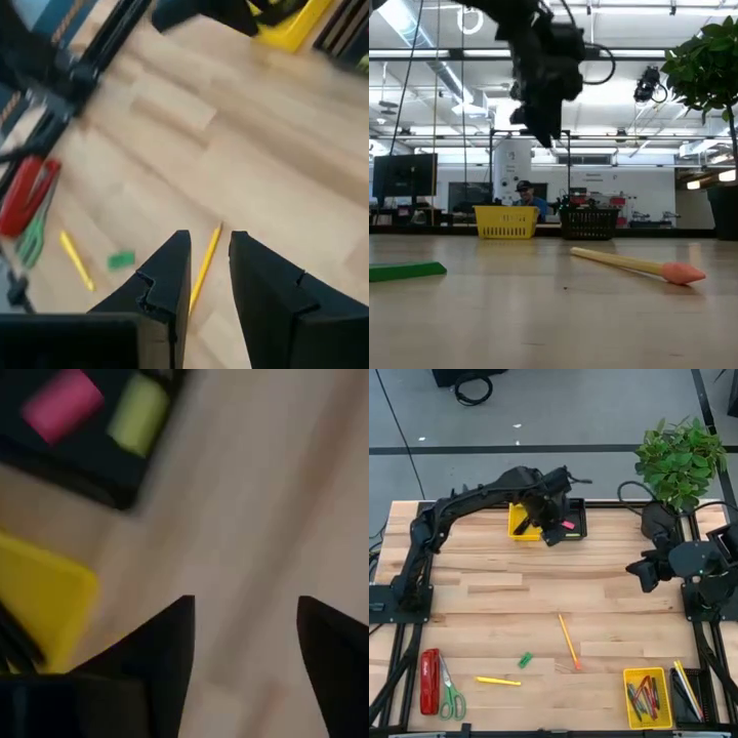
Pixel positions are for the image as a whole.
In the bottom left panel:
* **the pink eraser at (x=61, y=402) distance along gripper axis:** 13.9 centimeters
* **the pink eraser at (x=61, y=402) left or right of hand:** left
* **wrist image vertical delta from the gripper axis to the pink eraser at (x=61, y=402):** 7.7 centimeters up
